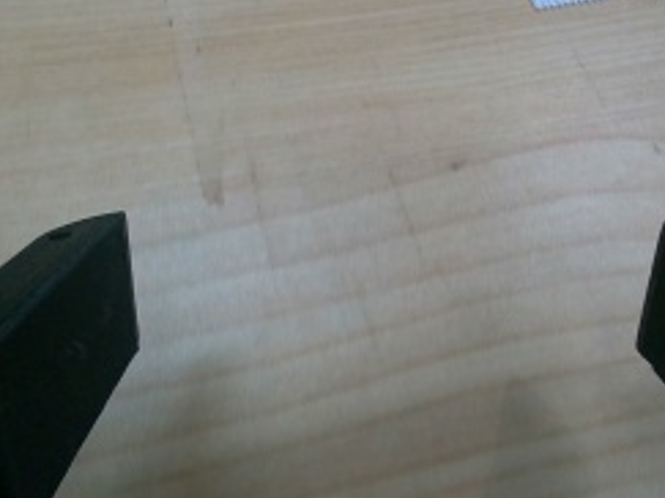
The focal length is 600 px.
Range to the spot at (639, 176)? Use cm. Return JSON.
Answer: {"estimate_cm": 13.4}
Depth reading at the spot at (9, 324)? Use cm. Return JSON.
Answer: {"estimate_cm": 6.6}
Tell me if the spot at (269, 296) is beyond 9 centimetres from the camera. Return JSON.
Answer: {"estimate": true}
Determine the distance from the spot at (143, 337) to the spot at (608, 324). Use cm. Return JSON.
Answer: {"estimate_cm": 9.4}
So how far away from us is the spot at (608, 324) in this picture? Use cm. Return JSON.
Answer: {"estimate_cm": 12.1}
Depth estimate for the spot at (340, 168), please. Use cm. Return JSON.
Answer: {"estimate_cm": 13.5}
